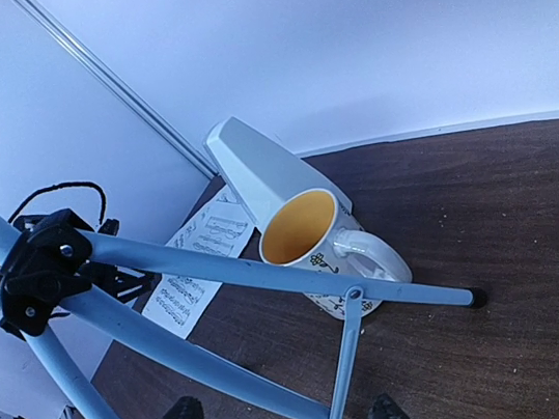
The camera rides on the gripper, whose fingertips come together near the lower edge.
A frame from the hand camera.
Depth-wise, along the approach, the mug lies in front of the fingers by 26 centimetres.
From the hand's current position, the mug is to the right.
